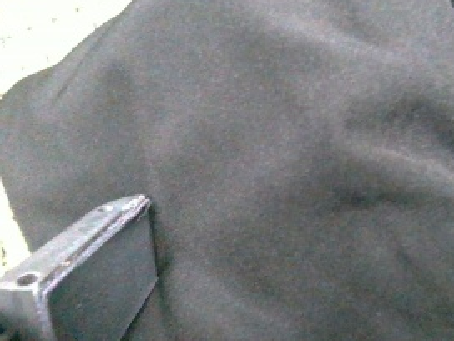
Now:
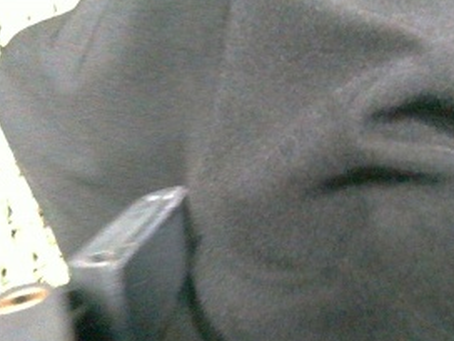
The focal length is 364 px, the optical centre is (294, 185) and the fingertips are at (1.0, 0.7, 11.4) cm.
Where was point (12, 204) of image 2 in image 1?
[5, 245]
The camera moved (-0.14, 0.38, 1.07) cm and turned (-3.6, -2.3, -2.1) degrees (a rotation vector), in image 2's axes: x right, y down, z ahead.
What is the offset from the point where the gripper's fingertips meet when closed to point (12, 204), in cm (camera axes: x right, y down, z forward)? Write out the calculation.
In image 1: (5, 245)
Lens distortion: small
With the camera's turn undone = (5, 245) rotated by (3.6, 2.3, 2.1) degrees = (29, 210)
Disparity in x = 29 − 12 = 17 px
Pixels from centre = 29 − 294 = -265 px
Depth = (focal length × move right − pixels from centre × move ahead) / disparity = (364 × (-0.14) − (-265) × 1.07) / 17 = (-50.96 − (-283.55)) / 17 = 232.59 / 17 = 13.7 cm
Right of the camera ≈ -10.8 cm
Down from the camera ≈ 0.7 cm
Offset = (right, down, depth) − fingertips = (-10.8, 0.7, 13.7) − (1.0, 0.7, 11.4) = (-11.8, 0.0, 2.3) cm
Between the fingers? no
